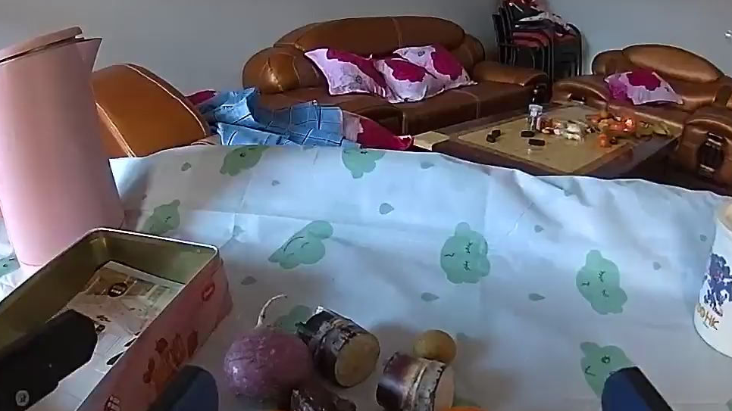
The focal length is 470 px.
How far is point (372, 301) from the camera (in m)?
0.35
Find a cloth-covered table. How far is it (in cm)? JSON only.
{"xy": [478, 200], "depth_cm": 42.3}
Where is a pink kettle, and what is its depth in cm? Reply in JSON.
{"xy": [39, 146], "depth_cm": 32.1}
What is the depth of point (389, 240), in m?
0.42
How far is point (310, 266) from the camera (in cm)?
39.3
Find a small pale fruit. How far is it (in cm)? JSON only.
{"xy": [433, 345], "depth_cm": 28.3}
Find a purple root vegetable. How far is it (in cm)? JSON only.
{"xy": [267, 366], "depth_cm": 23.2}
